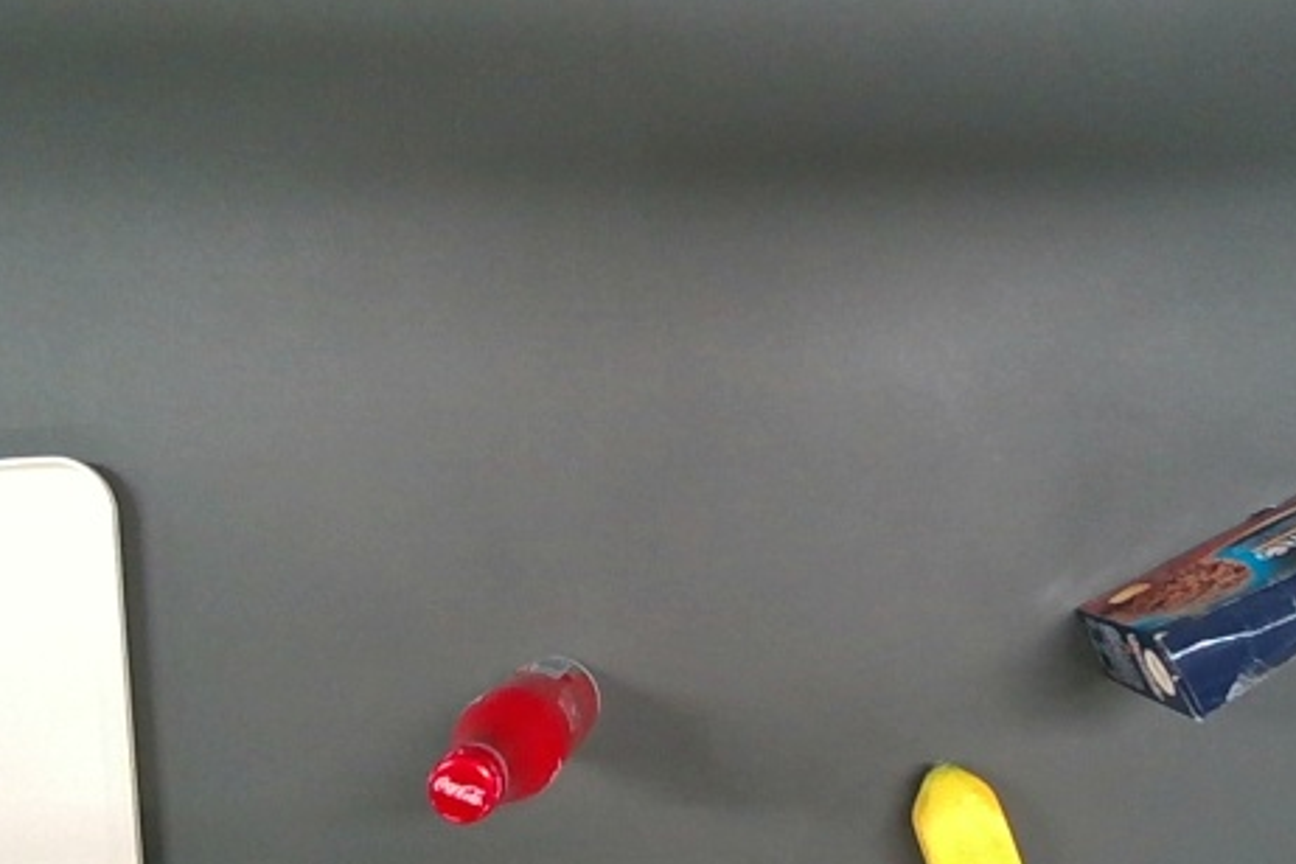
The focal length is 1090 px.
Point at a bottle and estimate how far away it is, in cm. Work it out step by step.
Location: (523, 727)
Edge pixels: (472, 702), (552, 782)
Apparent span = sqrt((552 - 472)^2 + (782 - 702)^2) = 113 px
Real span ≈ 5.0 cm
Depth = focal length * real span / apparent span = 1090 * 5.0 / 113 = 48.2 cm
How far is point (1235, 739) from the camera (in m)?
0.566
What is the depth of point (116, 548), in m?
0.568
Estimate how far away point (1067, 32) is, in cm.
55.9
